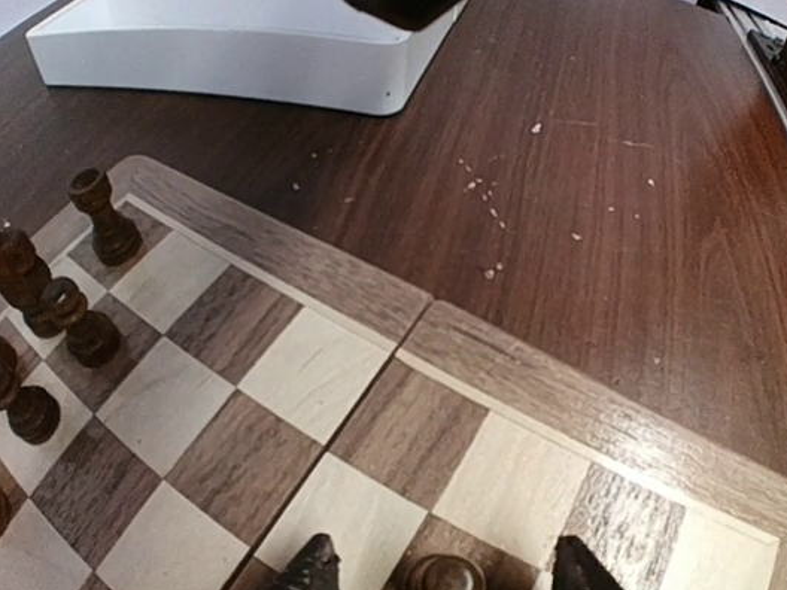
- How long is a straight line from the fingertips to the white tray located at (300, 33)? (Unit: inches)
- 8.8 inches
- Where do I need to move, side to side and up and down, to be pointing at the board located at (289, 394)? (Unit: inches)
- 1.6 inches to the left, 0.6 inches up
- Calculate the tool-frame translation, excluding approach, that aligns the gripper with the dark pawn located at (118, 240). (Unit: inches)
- 4.1 inches to the left, 1.9 inches up
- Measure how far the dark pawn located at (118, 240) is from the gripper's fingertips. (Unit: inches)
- 5.3 inches
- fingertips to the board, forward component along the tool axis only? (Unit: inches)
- 1.5 inches
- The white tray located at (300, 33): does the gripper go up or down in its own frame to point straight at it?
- up
